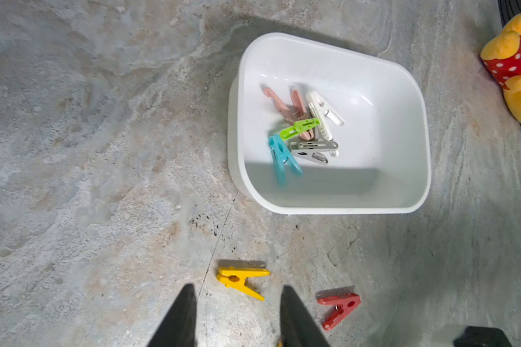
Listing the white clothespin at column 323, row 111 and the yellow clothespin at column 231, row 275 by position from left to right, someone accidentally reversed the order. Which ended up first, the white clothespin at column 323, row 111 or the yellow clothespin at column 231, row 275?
the white clothespin
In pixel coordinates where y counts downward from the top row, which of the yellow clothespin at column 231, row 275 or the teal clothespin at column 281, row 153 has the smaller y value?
the teal clothespin
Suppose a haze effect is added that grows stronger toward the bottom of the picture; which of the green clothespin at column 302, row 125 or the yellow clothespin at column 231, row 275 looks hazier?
the yellow clothespin
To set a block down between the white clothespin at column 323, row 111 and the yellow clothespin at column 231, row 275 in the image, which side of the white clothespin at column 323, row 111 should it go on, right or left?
left
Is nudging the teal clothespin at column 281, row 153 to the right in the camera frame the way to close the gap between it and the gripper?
no
